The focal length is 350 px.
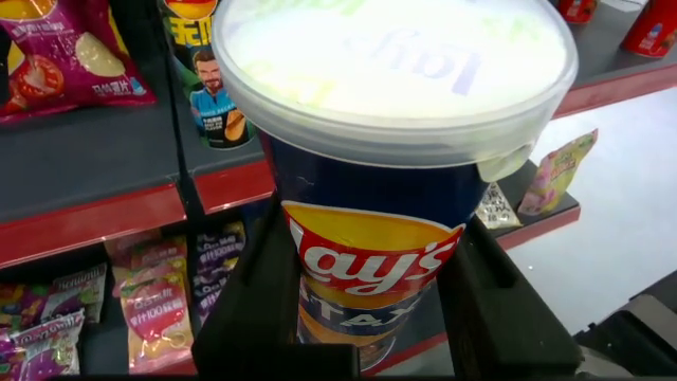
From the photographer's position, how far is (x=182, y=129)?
1.274ft

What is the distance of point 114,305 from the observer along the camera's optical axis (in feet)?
2.158

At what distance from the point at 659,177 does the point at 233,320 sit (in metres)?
2.572

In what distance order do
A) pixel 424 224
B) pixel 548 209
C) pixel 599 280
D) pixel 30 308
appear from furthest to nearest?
pixel 599 280 → pixel 548 209 → pixel 30 308 → pixel 424 224

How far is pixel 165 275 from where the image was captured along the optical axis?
66.8 cm

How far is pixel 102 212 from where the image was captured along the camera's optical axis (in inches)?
12.44

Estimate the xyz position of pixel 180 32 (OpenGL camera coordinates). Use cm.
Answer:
(-13.4, 13.9, -28.2)

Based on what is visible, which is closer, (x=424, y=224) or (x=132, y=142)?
(x=424, y=224)

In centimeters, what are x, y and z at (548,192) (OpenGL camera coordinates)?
(50.1, 1.6, -82.1)

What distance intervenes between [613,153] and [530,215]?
61.55 inches

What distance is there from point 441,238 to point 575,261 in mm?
1797

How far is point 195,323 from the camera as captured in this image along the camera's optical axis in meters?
0.636

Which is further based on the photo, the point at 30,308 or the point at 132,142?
the point at 30,308

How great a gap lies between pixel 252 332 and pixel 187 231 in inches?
30.37

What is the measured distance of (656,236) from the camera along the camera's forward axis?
5.445 feet

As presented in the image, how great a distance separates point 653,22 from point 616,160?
5.744 feet

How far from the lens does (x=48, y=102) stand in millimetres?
395

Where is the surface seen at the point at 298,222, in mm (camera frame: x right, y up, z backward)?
(-9, -5, -77)

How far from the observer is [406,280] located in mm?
87

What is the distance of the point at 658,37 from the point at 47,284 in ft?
3.943

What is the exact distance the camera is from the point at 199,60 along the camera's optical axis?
11.71 inches

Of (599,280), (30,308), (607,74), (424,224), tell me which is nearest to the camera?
(424,224)
